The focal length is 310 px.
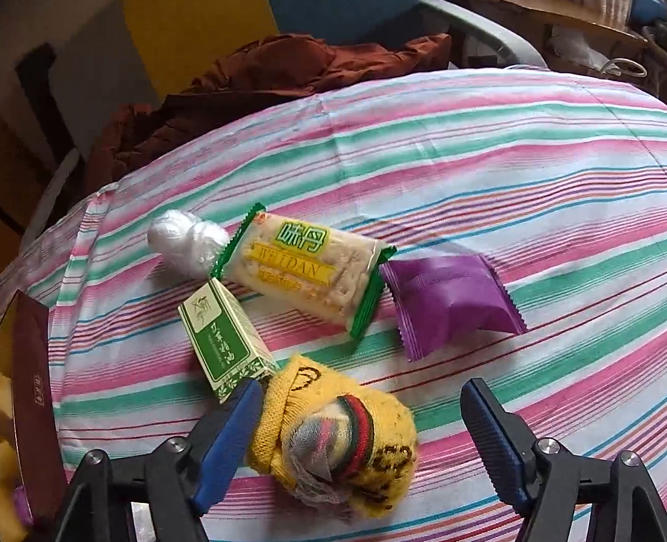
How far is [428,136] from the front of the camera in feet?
0.81

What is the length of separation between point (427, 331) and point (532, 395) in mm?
70

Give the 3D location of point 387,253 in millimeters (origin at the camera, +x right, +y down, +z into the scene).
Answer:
(32, -10, 180)

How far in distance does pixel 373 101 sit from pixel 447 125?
8.7 centimetres

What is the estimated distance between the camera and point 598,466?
4.7 cm

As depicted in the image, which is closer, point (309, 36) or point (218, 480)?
point (218, 480)

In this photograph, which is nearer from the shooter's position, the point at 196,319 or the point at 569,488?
the point at 569,488

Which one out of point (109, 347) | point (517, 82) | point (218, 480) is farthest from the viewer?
point (517, 82)

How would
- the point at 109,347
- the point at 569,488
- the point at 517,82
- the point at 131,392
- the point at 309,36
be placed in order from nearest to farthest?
the point at 569,488, the point at 131,392, the point at 109,347, the point at 517,82, the point at 309,36

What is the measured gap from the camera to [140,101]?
712 millimetres

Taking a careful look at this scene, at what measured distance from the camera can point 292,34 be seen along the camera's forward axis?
0.41 metres

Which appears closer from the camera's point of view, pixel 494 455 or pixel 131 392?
pixel 494 455

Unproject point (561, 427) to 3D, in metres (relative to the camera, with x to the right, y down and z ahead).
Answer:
(0.118, 0.080, 0.115)

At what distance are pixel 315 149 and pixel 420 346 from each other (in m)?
0.20

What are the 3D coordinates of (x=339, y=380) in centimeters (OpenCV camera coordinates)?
(0.2, 4.6, 12.6)

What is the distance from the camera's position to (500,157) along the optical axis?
0.22 metres

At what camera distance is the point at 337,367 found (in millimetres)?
167

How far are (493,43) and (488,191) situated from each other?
453 millimetres

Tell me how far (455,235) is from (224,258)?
6.19 inches

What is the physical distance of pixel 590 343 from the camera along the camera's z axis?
13.2 centimetres

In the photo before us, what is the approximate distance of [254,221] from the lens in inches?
8.43

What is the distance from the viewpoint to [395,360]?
0.528 feet

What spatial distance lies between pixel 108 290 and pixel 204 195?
0.13 meters
